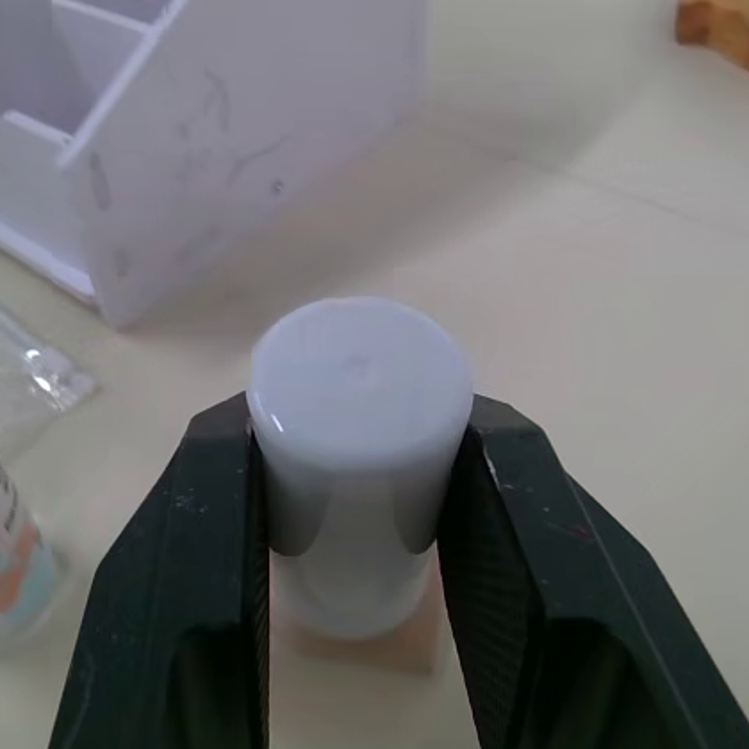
[request] check: width of the smooth cap @ 359,405 < 0.04 meters?
1: No
2: Yes
[reply] 2
[request] How far is the smooth cap @ 359,405 from where the picture was taken?
1: 0.052 meters
2: 0.077 meters
[reply] 2
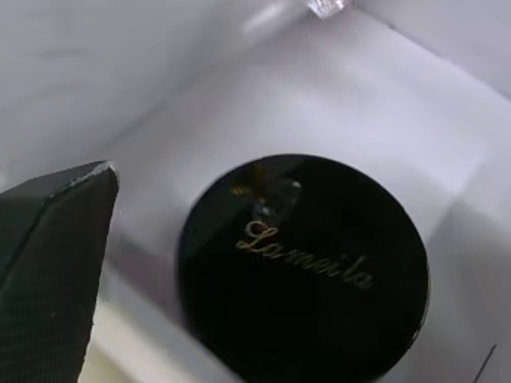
[request] check: width of the black round compact @ 302,278 < 0.03 meters?
1: Yes
2: No
[reply] 2
[request] How far is the black round compact @ 302,278 from where the picture was taken?
1: 0.195 meters
2: 0.095 meters
[reply] 2
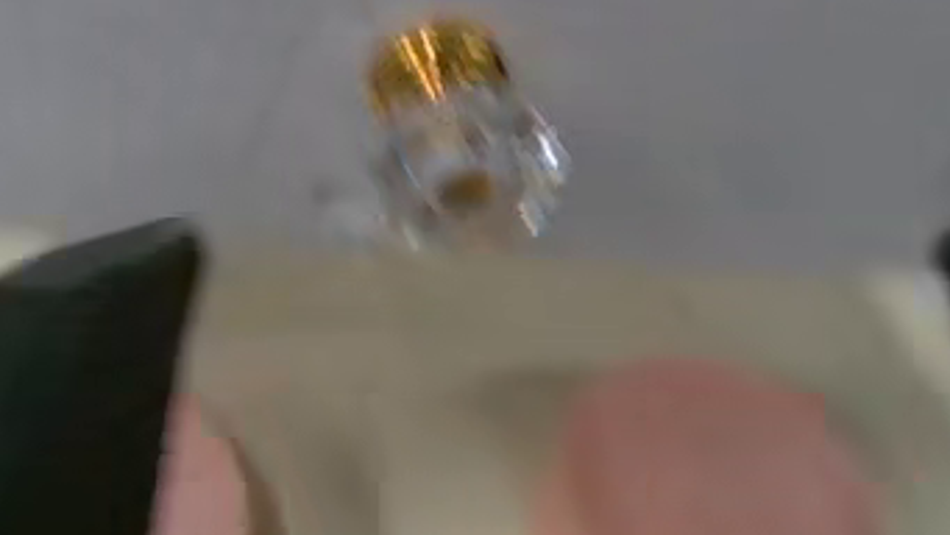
[request] How far is the gold knob @ 449,115 from where the picture was taken?
1: 0.061 meters
2: 0.098 meters
3: 0.038 meters
[reply] 2
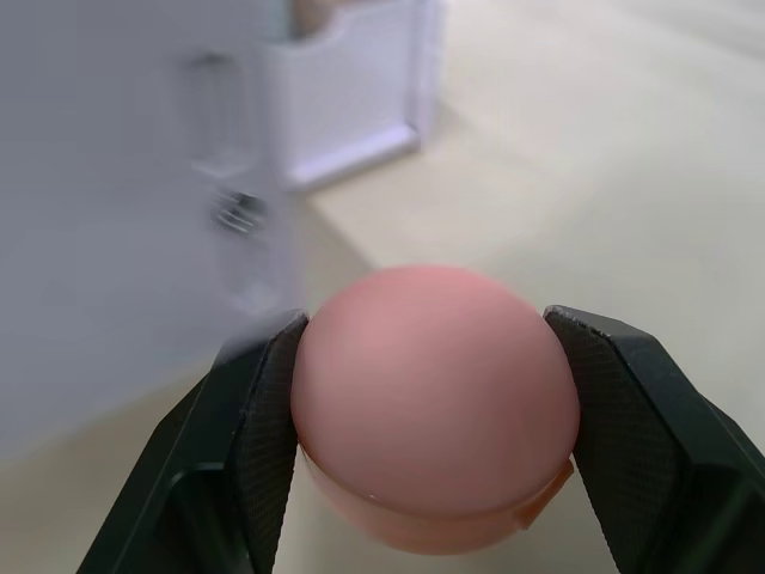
[request] How far is the pink makeup sponge @ 438,401 from where the picture was taken?
1: 0.106 meters
2: 0.074 meters
[reply] 2
